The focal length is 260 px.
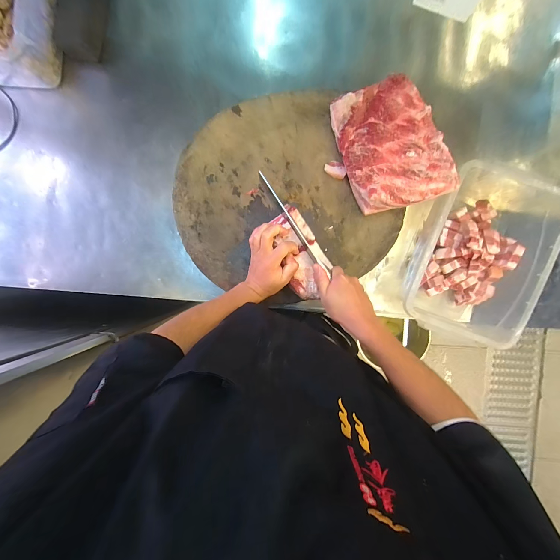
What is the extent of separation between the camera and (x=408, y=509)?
18.8 cm

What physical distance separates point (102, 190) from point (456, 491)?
791 mm

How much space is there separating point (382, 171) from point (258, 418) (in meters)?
0.45

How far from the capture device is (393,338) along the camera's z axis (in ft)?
1.26

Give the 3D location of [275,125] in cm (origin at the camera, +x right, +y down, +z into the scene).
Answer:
(-0.9, -31.3, 52.1)

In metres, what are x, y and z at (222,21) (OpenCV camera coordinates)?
(-0.134, -0.604, 0.602)

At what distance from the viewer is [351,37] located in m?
0.58

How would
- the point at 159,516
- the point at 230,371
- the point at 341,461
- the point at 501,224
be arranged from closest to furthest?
1. the point at 159,516
2. the point at 341,461
3. the point at 230,371
4. the point at 501,224

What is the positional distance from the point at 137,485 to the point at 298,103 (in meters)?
0.61

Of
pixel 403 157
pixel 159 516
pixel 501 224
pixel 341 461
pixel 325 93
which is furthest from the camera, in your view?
pixel 501 224

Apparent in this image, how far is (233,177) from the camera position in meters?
0.53

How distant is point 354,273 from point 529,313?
0.34 m

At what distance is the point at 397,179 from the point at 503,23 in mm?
477

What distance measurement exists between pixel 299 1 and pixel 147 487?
2.907 feet

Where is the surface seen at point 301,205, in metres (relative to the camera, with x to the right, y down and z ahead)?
(0.044, -0.152, 0.527)

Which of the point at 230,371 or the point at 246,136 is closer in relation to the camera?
the point at 230,371

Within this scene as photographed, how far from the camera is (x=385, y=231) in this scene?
526 mm

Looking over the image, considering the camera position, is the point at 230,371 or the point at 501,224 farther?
the point at 501,224

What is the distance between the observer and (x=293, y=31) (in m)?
0.60

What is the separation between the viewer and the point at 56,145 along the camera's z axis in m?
0.61

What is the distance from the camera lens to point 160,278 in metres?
0.62

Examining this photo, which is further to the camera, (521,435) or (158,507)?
(521,435)

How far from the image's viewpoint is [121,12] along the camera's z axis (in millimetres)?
601
